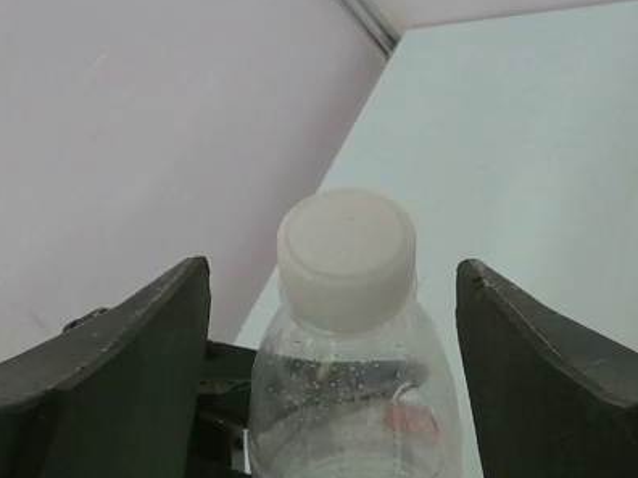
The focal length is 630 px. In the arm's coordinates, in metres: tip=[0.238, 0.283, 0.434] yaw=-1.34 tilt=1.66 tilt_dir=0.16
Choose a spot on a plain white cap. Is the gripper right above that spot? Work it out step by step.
Plain white cap: at (348, 239)
Spot straight below the gripper: (330, 274)
Gap right in the image ≈ 0.007 m
Gap up in the image ≈ 0.007 m
Image right, in the arm's axes = (cos(yaw), sin(yaw)) = (cos(-1.34), sin(-1.34)) = (0.229, -0.973)
Image up, in the arm's axes = (-sin(yaw), cos(yaw)) = (0.973, 0.229)
Move = gap right · image right + gap up · image up = 0.007 · (0.229, -0.973) + 0.007 · (0.973, 0.229) = (0.008, -0.005) m
Goal = tip + move = (0.238, 0.283) + (0.008, -0.005) = (0.246, 0.278) m
Length of the move = √(0.008² + (-0.005)²) = 0.009 m
Lined up (within 0.02 m)? 0.009 < 0.02, so yes
